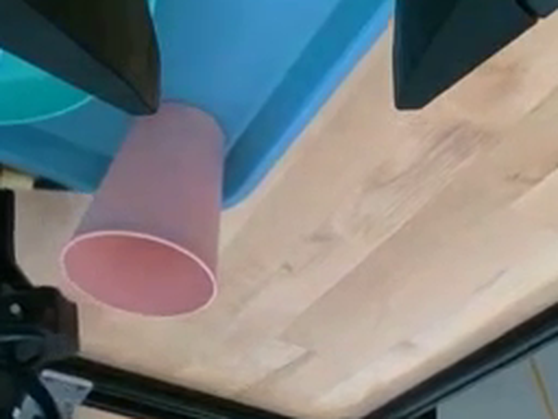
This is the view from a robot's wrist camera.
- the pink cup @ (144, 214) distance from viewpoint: 0.37 m
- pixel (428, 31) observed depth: 0.08 m
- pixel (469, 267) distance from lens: 0.53 m
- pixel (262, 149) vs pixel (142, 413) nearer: Pixel (262, 149)
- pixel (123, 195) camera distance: 0.38 m
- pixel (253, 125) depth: 0.43 m
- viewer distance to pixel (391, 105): 0.41 m
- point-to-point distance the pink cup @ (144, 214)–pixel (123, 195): 0.02 m
